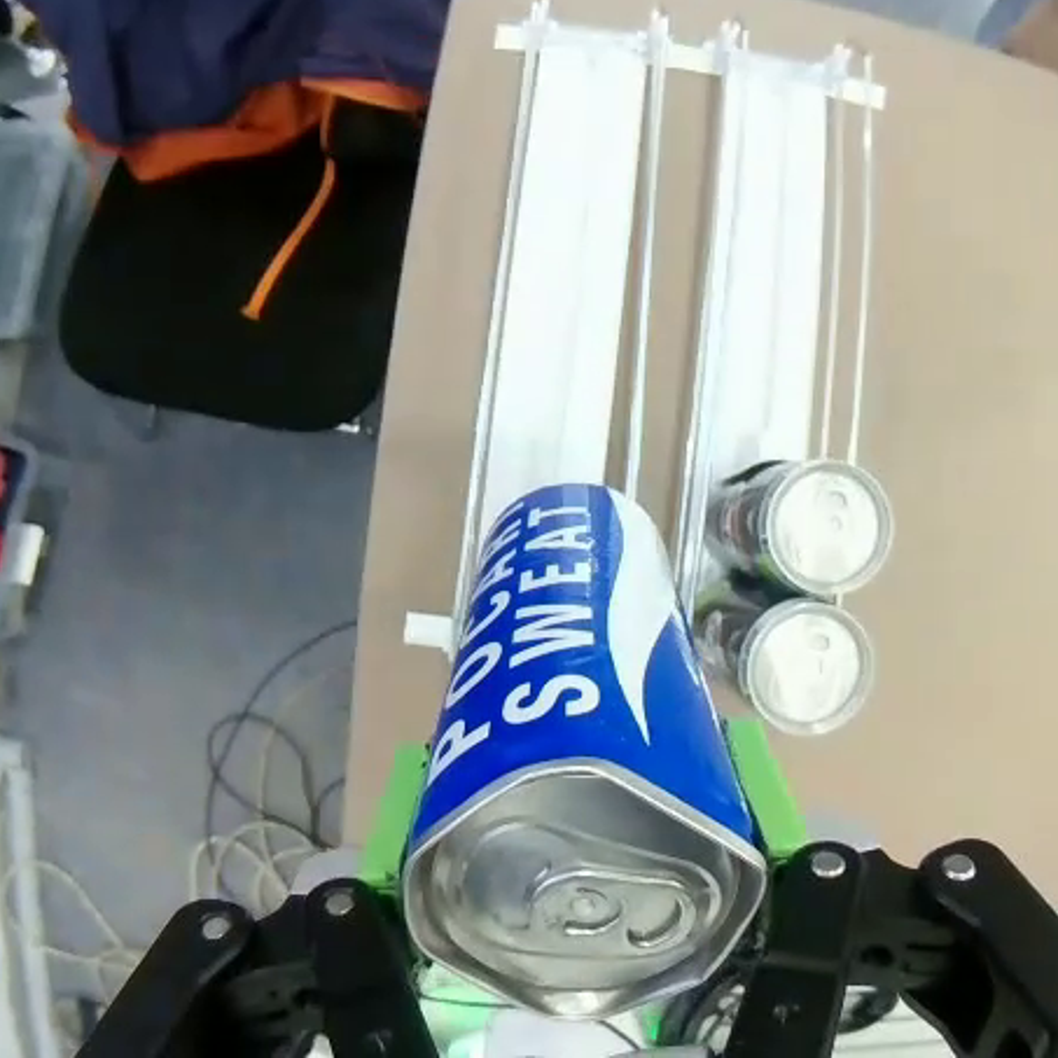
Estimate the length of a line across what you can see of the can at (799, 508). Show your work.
Actual size ≈ 5.1 cm
Opposite edges: (799, 463), (799, 589)
Size in the image = 589 − 463 = 126 px
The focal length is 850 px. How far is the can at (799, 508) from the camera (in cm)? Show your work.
Distance from the camera = focal length × actual size ÷ size in the image = 850 × 5.1 ÷ 126 = 34.4 cm
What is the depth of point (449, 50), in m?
0.47
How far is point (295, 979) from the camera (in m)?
0.09
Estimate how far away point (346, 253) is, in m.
0.97
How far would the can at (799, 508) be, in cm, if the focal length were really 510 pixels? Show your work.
Distance from the camera = focal length × actual size ÷ size in the image = 510 × 5.1 ÷ 126 = 20.6 cm
